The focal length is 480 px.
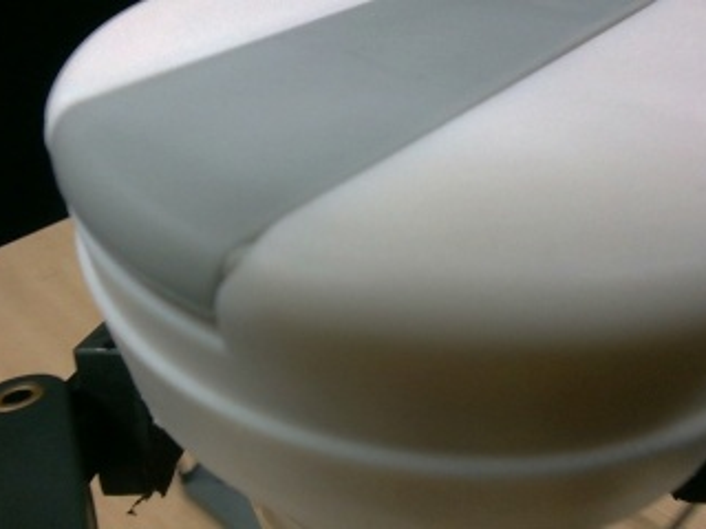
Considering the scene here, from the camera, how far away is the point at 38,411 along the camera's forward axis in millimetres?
64

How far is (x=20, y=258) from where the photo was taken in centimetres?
45.2

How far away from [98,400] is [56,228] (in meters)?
0.50

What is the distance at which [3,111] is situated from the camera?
772 millimetres

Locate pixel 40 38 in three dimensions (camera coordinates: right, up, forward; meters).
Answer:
(-0.503, 0.365, 0.760)

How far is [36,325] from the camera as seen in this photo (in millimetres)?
387

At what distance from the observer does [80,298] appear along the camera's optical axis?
0.41 meters

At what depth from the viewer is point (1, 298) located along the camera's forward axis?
41.1 cm

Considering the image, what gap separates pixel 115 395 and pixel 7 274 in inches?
18.03

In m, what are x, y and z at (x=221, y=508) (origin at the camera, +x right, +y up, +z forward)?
(-0.072, -0.134, 0.260)

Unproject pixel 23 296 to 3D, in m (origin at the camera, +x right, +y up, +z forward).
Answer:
(-0.288, -0.028, 0.412)

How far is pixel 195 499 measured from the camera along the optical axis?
0.864 ft

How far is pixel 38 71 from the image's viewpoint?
30.59 inches

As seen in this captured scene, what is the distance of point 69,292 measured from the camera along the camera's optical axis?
1.363 feet

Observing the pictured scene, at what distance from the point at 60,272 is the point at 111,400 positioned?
43.2cm
